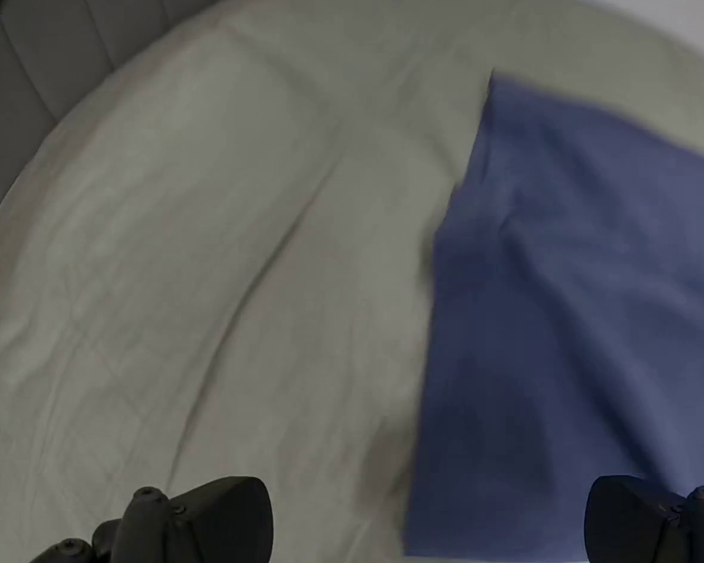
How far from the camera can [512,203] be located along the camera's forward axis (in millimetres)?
172

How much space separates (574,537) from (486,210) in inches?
6.60

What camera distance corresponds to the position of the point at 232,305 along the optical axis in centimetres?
16.8

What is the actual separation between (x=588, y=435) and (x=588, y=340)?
4.6 cm

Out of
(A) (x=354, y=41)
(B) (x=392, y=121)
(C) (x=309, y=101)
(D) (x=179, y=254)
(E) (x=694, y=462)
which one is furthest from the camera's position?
(A) (x=354, y=41)

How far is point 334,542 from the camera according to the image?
0.111 m

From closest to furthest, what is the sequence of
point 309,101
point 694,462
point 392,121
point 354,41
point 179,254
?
point 694,462
point 179,254
point 392,121
point 309,101
point 354,41

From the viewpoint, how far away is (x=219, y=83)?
0.943ft

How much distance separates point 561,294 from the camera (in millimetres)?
143

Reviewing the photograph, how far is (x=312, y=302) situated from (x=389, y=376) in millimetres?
51

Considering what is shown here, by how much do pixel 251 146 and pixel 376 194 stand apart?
104 mm

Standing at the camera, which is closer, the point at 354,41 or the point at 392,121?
the point at 392,121

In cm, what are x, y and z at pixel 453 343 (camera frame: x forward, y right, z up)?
(14.0, 4.4, -2.7)

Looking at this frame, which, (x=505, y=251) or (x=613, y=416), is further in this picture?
(x=505, y=251)

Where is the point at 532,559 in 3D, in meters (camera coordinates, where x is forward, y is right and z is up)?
(0.091, 0.067, -0.113)

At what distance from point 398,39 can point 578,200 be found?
0.250 meters

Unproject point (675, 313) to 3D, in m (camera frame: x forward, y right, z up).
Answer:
(0.126, 0.177, -0.012)

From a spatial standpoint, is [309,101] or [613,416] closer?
[613,416]

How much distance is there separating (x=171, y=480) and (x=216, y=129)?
23.9 centimetres

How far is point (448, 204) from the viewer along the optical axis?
17.7cm

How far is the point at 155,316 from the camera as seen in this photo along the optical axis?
0.174m

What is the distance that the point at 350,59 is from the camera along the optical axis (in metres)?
0.273

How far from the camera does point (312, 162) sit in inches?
8.14
